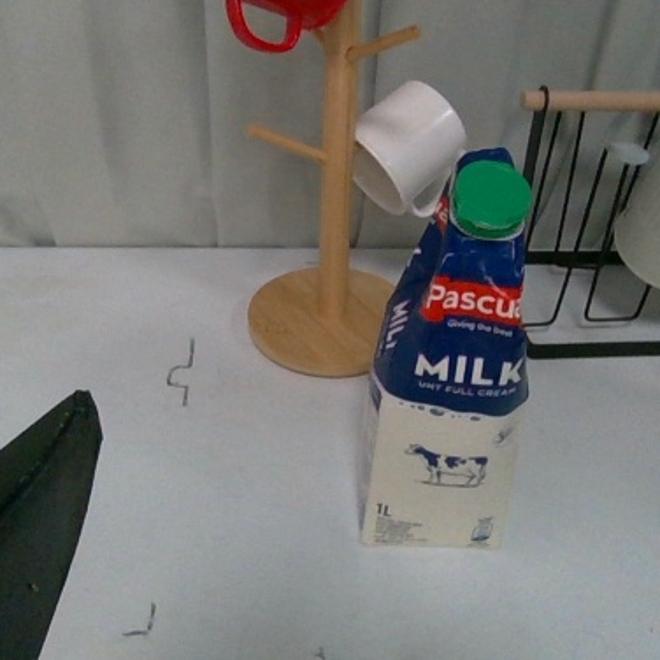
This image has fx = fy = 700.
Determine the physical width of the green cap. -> 3.0 cm
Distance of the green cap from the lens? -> 27.5 cm
